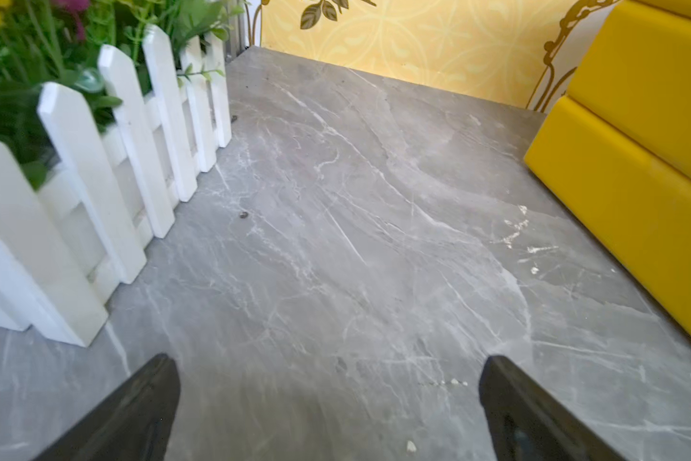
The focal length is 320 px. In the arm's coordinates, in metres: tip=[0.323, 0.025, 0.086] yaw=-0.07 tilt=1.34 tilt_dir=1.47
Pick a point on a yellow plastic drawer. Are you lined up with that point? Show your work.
Yellow plastic drawer: pixel (680, 81)
Spot straight below the gripper: (304, 454)
Offset right in the picture ~ 0.228 m
Offset up in the picture ~ 0.161 m
Picture right, in the arm's axes = (cos(yaw), sin(yaw)) = (cos(-0.07), sin(-0.07)) = (0.998, -0.070)
Picture up, in the arm's axes = (-sin(yaw), cos(yaw)) = (0.070, 0.998)
Move = offset right * picture right + offset up * picture up = 0.228 * (0.998, -0.070) + 0.161 * (0.070, 0.998) = (0.239, 0.145) m
Goal = tip + move = (0.323, 0.025) + (0.239, 0.145) = (0.562, 0.170) m
Distance to move = sqrt(0.239**2 + 0.145**2) = 0.280 m
Lined up (within 0.02 m)? 0.280 >= 0.02, so no
